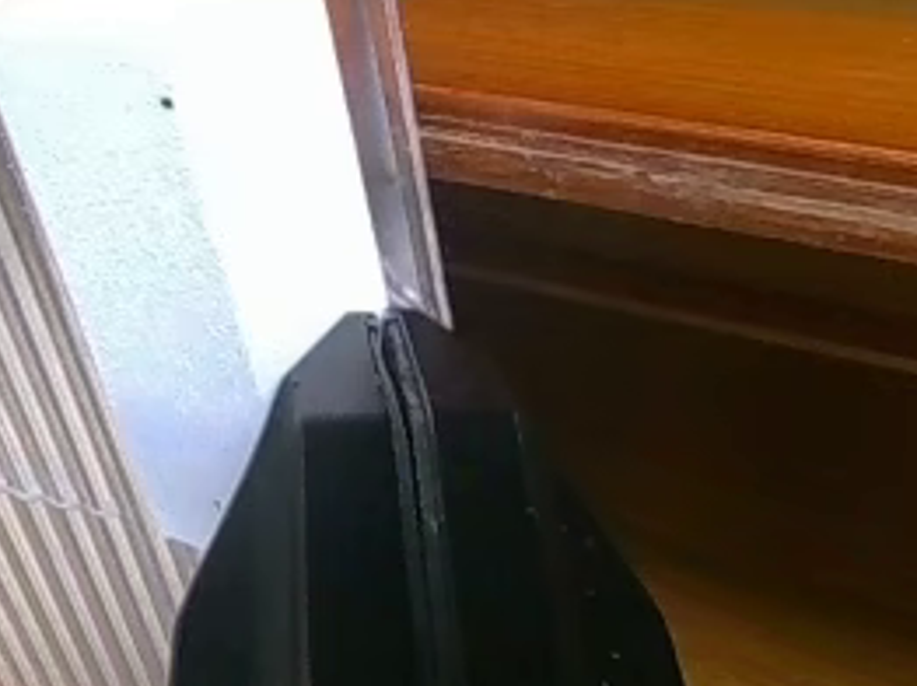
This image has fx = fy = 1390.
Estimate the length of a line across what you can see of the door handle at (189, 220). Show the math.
True span ≈ 2.4 cm
Endpoints: (58, 269), (354, 160)
Span in the image = √((354 − 58)² + (269 − 160)²) = 315 px
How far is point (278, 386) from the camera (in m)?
0.099
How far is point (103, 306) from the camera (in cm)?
10.8
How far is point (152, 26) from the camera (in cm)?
9.3
